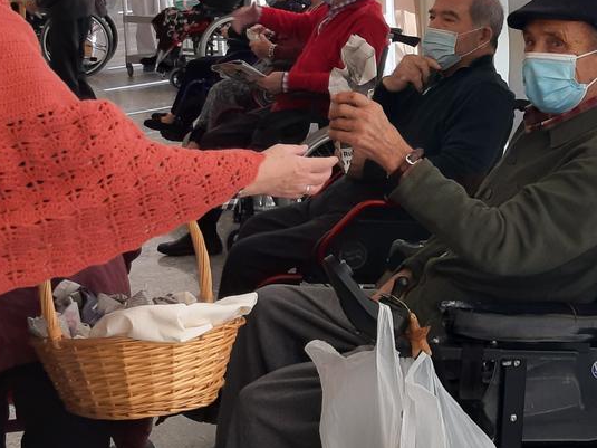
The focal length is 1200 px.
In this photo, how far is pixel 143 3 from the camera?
12.3 metres

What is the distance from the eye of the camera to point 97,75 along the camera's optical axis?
36.8ft

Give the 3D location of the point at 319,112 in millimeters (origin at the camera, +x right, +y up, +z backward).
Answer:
(79, 413, -4438)

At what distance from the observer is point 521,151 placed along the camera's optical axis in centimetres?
225

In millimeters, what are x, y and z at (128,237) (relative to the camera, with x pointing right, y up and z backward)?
(-211, -16, -1520)

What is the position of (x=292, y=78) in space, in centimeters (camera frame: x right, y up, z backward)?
(-2, 54, -449)

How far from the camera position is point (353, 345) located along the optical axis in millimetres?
2347

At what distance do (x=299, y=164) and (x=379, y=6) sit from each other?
3072 millimetres

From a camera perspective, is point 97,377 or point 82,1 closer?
point 97,377

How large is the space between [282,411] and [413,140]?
1371 millimetres

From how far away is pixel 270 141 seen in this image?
14.5ft

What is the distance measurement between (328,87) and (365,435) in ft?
8.52

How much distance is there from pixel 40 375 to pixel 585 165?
918mm

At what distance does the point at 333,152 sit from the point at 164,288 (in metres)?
0.92

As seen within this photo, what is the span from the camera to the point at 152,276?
460cm

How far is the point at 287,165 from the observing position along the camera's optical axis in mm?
1656

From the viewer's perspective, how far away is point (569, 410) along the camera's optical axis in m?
1.92

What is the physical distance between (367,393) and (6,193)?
0.65 metres

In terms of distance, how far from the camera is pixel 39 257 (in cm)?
149

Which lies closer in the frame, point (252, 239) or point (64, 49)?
point (252, 239)

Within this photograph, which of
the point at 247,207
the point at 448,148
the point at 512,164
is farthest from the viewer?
the point at 247,207

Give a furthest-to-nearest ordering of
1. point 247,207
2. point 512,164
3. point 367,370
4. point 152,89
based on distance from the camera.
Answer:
point 152,89
point 247,207
point 512,164
point 367,370
